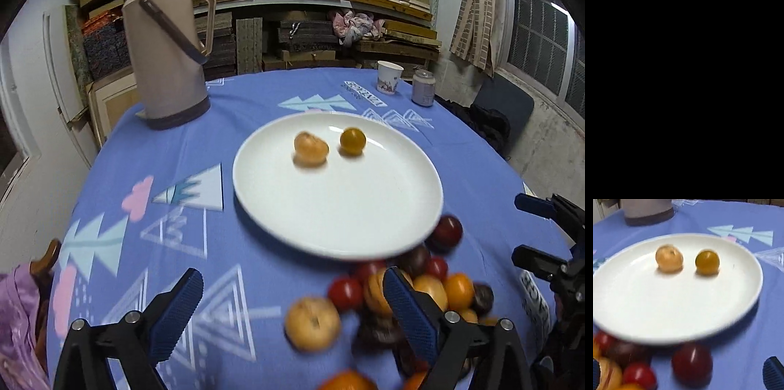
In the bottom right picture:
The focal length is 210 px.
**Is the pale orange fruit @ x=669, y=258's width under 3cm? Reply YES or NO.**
NO.

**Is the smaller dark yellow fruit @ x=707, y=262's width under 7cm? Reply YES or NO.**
YES.

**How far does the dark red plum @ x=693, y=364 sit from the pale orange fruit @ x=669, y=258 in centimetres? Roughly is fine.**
20cm.

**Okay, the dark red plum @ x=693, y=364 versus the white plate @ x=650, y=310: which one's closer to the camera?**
The dark red plum.

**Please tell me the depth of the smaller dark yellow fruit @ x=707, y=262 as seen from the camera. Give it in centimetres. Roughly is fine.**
31cm.

